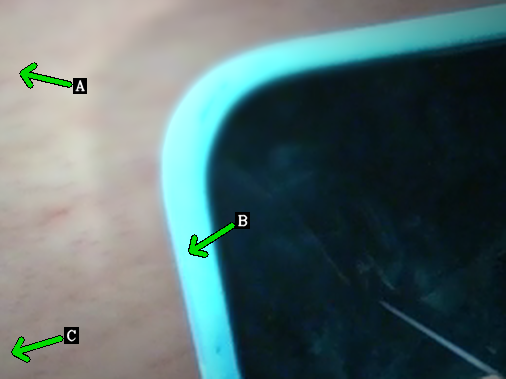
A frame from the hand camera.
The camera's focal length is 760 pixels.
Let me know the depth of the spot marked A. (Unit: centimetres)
8.6

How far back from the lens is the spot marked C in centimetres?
8.8

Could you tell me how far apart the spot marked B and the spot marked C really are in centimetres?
2.5

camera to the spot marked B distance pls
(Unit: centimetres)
8.2

